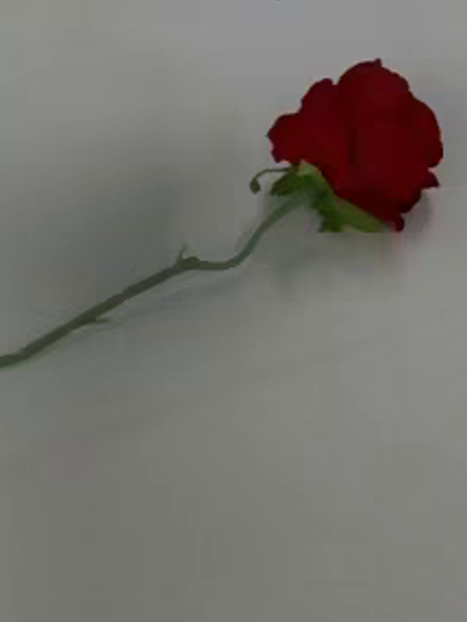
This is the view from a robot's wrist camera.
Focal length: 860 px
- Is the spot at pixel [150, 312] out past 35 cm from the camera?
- Yep
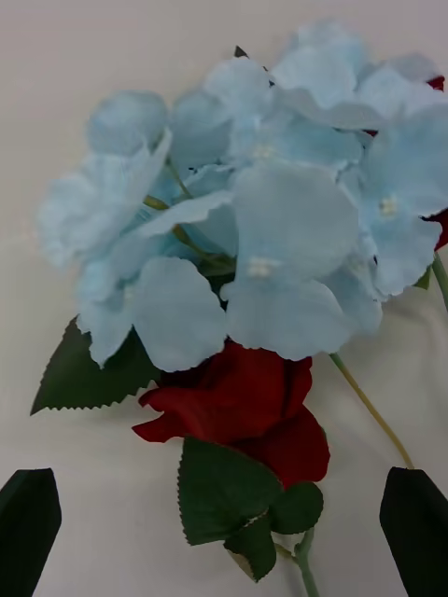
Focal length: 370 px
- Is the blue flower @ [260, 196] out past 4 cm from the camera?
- Yep
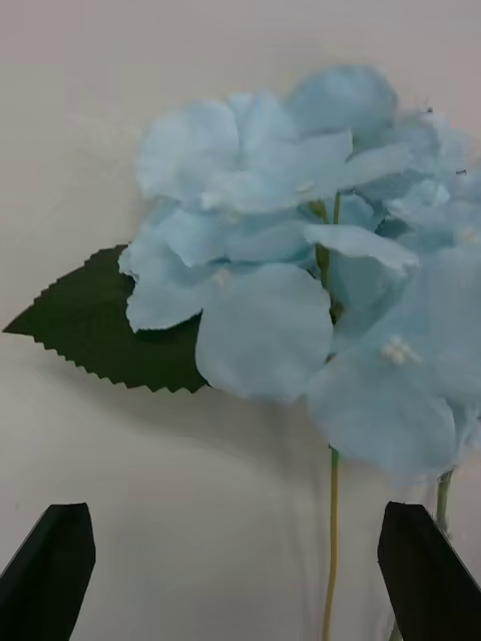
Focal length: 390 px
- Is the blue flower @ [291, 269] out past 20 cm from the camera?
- Nope
